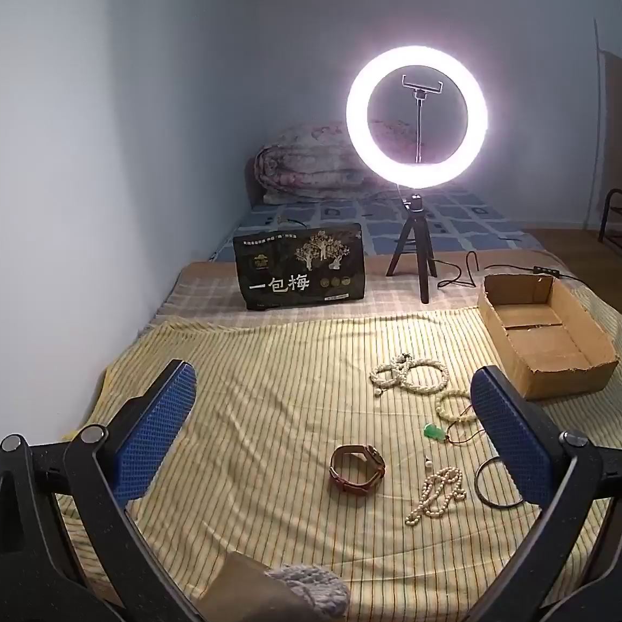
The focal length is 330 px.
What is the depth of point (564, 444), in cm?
6.0
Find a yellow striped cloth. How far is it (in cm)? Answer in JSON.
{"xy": [240, 481], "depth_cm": 30.5}
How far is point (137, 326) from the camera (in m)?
0.551
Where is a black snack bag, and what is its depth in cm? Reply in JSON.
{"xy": [282, 267], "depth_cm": 60.4}
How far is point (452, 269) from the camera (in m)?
0.731
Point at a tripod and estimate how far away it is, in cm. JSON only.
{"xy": [416, 221], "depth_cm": 61.6}
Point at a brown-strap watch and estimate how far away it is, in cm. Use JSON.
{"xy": [357, 488], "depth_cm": 28.4}
